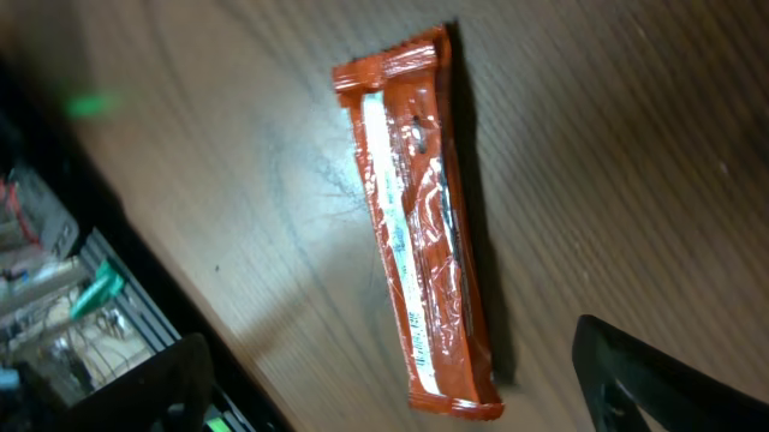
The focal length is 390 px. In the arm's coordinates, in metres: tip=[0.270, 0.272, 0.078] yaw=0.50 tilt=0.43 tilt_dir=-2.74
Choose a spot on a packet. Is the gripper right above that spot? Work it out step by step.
Packet: at (391, 84)
Where the gripper would land: (458, 238)
Error right in the image ≈ -0.031 m
Error up in the image ≈ 0.058 m
Image right, in the arm's axes = (cos(yaw), sin(yaw)) = (cos(0.50), sin(0.50)) = (0.878, 0.479)
Image up, in the arm's axes = (-sin(yaw), cos(yaw)) = (-0.479, 0.878)
Move = error right * image right + error up * image up = -0.031 * (0.878, 0.479) + 0.058 * (-0.479, 0.878) = (-0.055, 0.036) m
Goal = tip + move = (0.270, 0.272) + (-0.055, 0.036) = (0.215, 0.308) m
Length of the move = sqrt((-0.055)^2 + 0.036^2) = 0.066 m
Lined up (within 0.02 m)? 0.066 >= 0.02, so no
